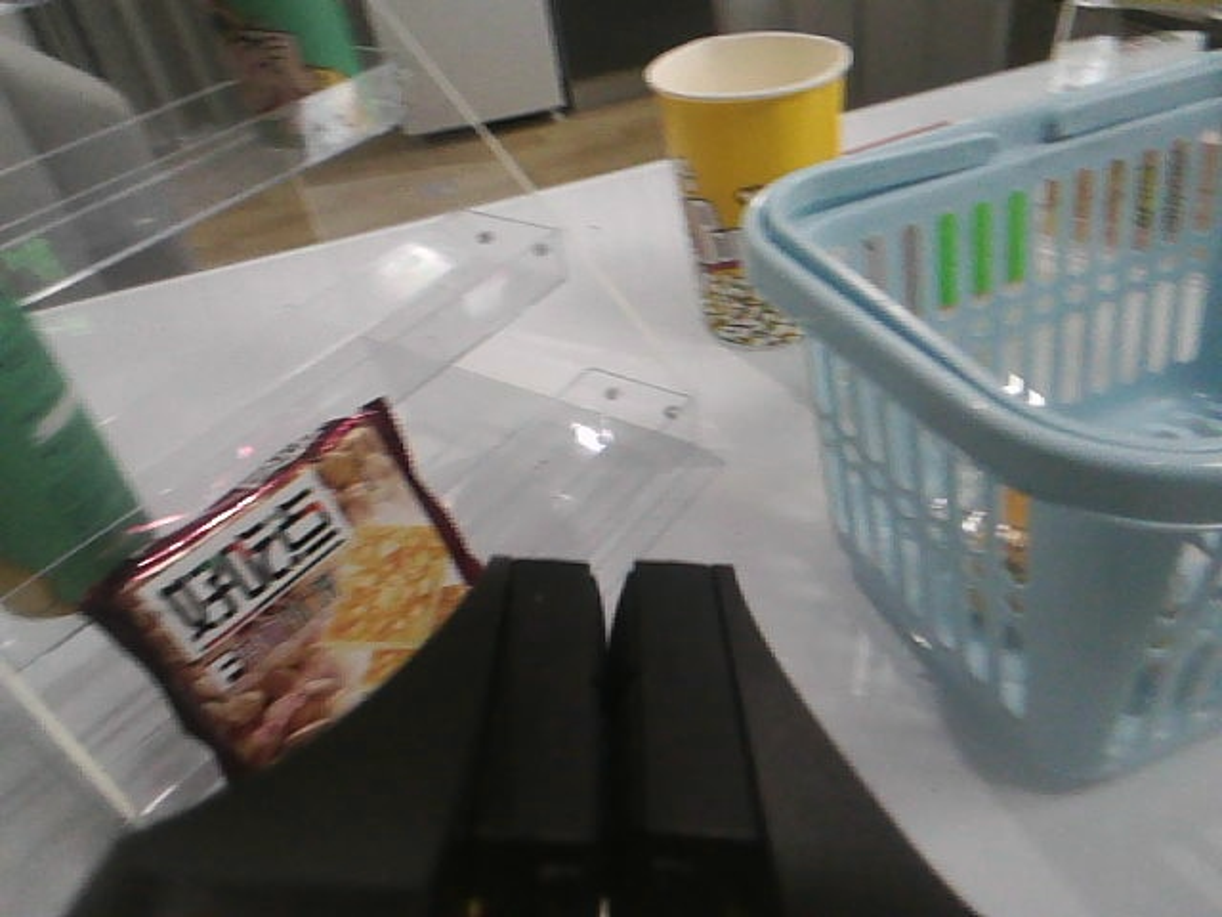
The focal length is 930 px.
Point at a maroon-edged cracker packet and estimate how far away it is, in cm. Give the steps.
Pixel: (270, 612)
Edge pixels: (165, 688), (431, 496)
Size in the image = √((431 - 165)² + (688 - 496)²) = 328 px
Real size ≈ 13.1 cm
Distance from the camera = focal length × real size / size in the image = 930 × 13.1 / 328 = 37.1 cm
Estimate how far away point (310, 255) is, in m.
0.882
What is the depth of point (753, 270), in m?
0.363
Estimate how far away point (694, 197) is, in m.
0.586
